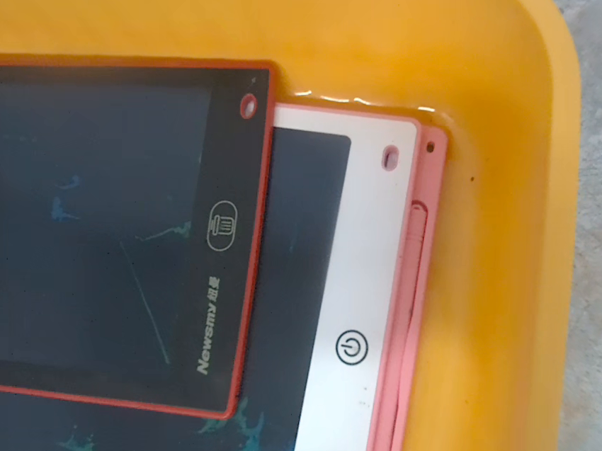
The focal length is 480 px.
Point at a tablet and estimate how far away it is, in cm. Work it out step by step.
Location: (28, 247)
Endpoints: (2, 389), (44, 58)
Size in the image = sqrt((44 - 2)^2 + (389 - 58)^2) = 334 px
Actual size: about 14.0 cm
Distance = focal length * actual size / size in the image = 480 * 14.0 / 334 = 20.1 cm
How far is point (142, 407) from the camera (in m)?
0.186
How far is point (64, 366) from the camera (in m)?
0.196
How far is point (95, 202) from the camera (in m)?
0.207
